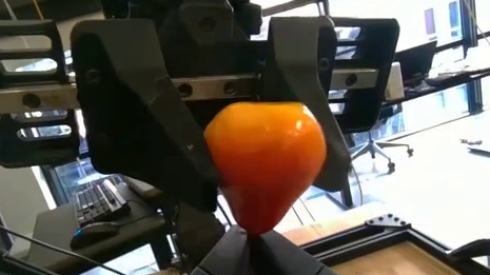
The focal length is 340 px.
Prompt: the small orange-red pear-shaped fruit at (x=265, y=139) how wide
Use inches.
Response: Just about 1.0 in.

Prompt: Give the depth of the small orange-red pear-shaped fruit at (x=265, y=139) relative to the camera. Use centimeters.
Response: It's roughly 7.5 cm from the lens.

